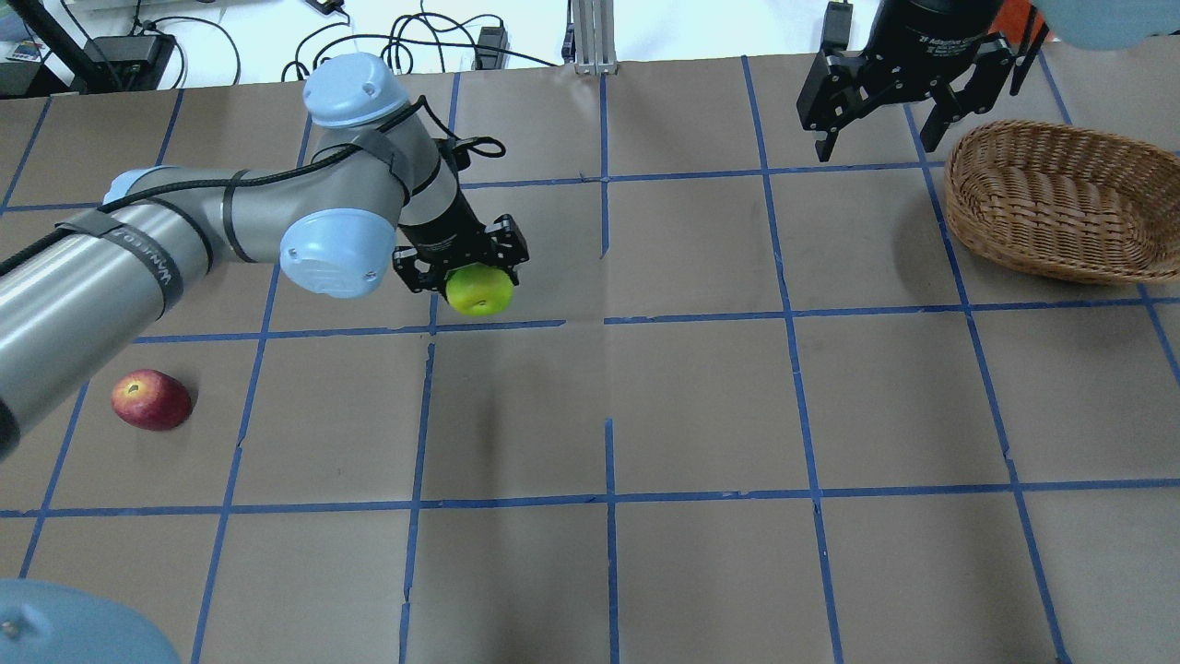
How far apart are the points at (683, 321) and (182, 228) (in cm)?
58.8
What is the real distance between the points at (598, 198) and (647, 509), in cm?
45.9
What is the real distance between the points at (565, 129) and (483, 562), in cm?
65.8
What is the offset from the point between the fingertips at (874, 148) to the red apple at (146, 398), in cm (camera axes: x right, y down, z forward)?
-80.7, 24.6, 23.7
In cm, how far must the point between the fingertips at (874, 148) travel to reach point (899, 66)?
12.3
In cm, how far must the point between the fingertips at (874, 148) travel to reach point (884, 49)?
13.0
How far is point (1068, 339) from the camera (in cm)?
83.5
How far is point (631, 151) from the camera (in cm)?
99.8
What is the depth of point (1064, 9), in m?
0.274
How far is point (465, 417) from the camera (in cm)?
83.6
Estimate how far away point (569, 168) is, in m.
0.989
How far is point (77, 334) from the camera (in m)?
0.384
